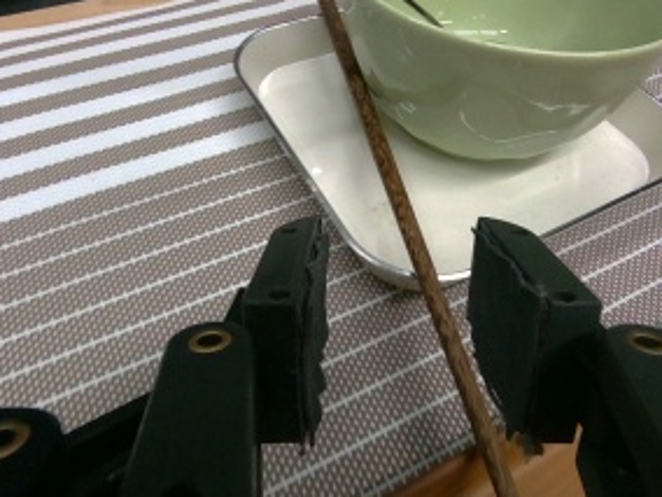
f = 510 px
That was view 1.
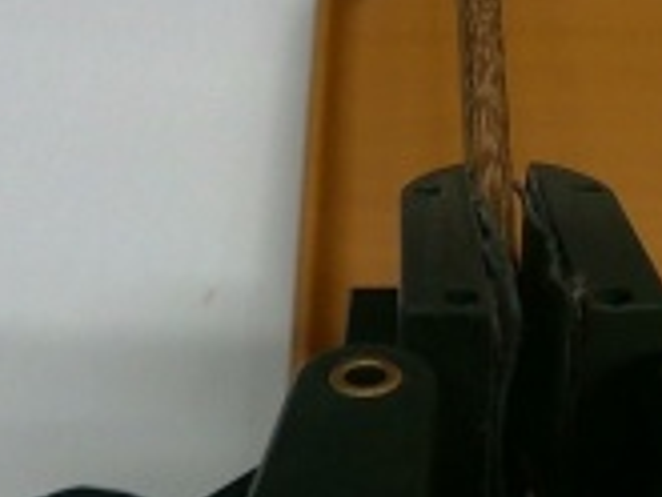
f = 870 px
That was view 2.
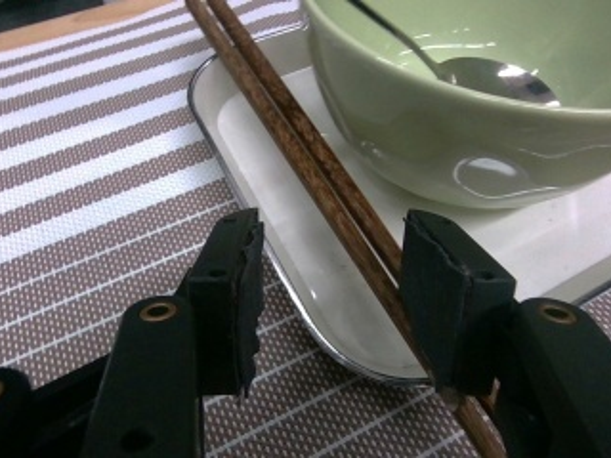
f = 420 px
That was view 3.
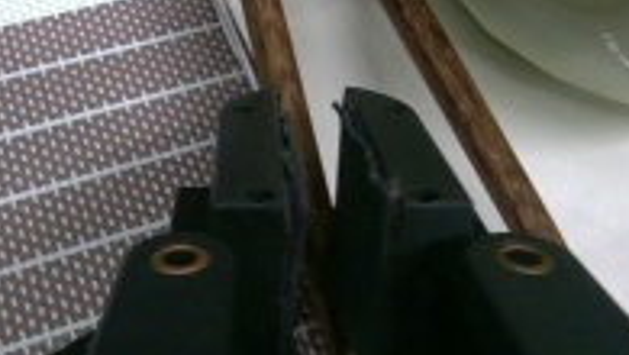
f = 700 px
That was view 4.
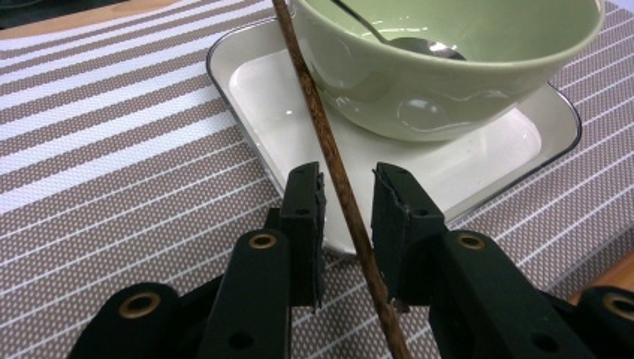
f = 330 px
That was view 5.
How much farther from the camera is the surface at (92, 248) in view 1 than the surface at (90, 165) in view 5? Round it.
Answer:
1 in.
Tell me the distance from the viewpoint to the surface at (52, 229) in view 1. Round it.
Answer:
7 in.
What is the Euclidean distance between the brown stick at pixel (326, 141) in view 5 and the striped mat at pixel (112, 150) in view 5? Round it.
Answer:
4 in.
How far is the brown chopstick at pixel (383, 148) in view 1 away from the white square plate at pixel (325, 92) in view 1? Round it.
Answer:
3 in.
